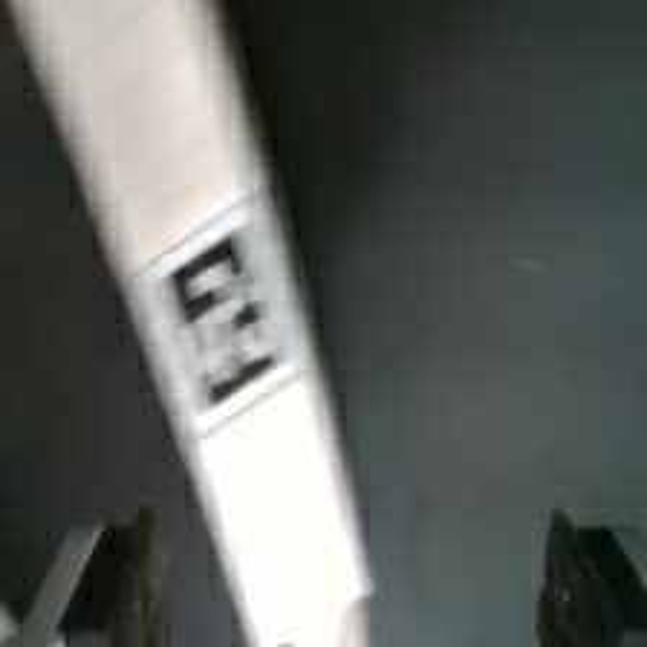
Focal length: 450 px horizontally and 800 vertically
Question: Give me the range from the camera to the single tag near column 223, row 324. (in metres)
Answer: about 0.103 metres

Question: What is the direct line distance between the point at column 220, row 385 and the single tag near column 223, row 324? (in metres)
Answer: about 0.008 metres

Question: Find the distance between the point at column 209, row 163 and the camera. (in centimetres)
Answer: about 9.7 centimetres

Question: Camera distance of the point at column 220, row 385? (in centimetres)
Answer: about 10.6 centimetres

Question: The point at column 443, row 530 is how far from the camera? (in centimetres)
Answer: about 15.1 centimetres

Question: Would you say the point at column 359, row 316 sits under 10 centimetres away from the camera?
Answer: nope

